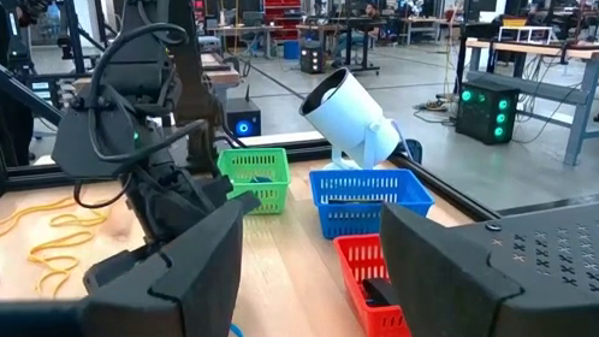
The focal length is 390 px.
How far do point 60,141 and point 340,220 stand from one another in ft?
1.101

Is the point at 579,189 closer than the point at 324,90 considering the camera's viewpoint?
No

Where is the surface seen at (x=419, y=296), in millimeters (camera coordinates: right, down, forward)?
(26, 28, 87)

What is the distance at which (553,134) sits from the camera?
11.906ft

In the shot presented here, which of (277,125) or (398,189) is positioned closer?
(398,189)

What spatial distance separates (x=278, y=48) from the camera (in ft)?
16.710

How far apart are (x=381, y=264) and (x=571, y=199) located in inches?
103.56

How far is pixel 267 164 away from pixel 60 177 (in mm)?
371

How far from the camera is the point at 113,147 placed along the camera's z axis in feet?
0.986

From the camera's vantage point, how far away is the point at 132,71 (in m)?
0.372

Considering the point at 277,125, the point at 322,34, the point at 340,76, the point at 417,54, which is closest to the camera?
the point at 340,76

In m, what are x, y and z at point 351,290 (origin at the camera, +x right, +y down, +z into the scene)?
(0.050, 0.118, 0.389)

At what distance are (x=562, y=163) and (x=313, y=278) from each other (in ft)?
10.724

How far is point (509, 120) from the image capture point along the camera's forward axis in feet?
11.072

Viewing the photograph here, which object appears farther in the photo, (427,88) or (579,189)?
(427,88)

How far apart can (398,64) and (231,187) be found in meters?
5.232

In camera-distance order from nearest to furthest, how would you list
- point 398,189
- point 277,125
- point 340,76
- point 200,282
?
point 200,282 < point 398,189 < point 340,76 < point 277,125

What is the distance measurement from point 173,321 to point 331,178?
0.547 m

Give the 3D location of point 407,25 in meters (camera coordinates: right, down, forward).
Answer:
(1.415, -1.887, 5.163)

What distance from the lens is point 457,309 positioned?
0.073 meters

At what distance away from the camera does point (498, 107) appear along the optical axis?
129.78 inches

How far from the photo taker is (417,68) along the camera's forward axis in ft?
16.862

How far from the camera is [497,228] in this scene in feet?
0.848
